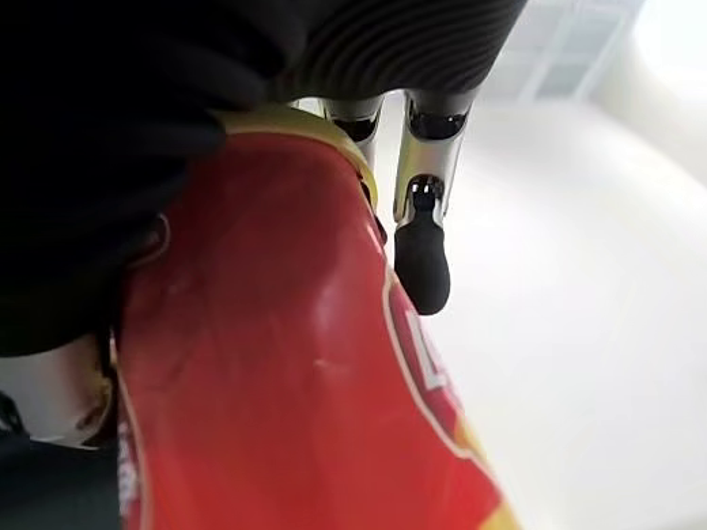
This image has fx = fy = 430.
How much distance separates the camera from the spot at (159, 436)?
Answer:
It's roughly 7.1 centimetres from the lens.
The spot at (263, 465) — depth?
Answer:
Maybe 7.3 centimetres.
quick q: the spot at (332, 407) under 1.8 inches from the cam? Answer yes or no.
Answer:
No.
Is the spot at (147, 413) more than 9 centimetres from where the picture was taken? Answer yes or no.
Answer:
No.
